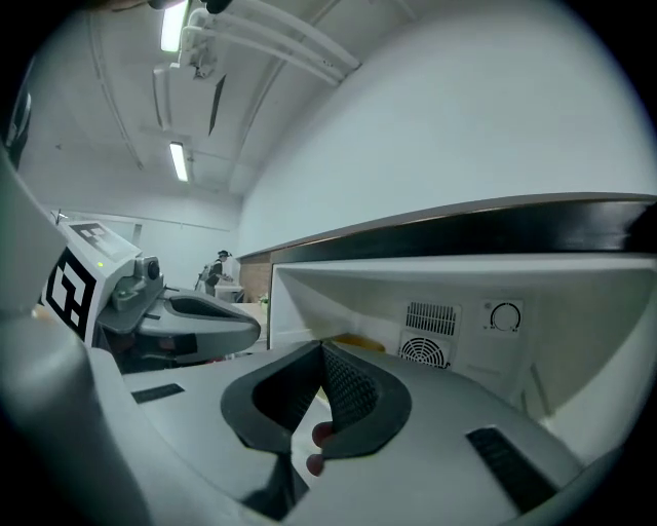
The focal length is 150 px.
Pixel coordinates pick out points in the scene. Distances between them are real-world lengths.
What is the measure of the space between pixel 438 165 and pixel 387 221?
0.277 metres

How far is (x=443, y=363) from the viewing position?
19.6cm

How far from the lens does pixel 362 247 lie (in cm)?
10.8

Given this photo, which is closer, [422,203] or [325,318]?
[325,318]

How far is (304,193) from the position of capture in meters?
1.084

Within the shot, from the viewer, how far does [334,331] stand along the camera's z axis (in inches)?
13.23

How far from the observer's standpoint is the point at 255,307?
158.6 cm

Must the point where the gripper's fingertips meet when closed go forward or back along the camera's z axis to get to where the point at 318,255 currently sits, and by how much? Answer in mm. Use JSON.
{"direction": "forward", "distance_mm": 48}

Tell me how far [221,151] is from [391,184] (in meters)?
3.277

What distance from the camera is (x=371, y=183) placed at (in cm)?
62.5

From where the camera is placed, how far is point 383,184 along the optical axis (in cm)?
57.5

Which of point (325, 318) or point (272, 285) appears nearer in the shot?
point (272, 285)

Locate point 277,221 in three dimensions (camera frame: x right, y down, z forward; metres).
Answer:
(-0.488, -0.425, 1.455)

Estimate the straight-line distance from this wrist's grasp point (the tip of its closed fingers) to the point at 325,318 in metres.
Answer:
0.225

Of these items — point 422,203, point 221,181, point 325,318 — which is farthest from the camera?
point 221,181

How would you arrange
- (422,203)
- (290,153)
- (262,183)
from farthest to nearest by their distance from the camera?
1. (262,183)
2. (290,153)
3. (422,203)

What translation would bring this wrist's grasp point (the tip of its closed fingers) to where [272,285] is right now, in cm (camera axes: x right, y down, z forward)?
(-9.1, -1.6, 16.1)

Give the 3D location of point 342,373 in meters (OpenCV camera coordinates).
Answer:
(0.008, 0.061, 0.076)

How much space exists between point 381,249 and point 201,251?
14.670 feet

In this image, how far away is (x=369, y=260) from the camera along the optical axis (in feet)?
0.339

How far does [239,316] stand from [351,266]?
12.3 centimetres

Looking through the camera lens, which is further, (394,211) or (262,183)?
(262,183)

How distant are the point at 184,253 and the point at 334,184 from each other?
4125mm

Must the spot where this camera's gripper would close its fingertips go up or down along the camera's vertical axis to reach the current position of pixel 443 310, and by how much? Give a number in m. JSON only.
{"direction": "down", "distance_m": 0.025}

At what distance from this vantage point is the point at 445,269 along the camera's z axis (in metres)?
0.065

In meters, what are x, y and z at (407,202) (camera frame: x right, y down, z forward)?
(0.286, -0.221, 0.499)

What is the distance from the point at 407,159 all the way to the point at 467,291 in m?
0.543
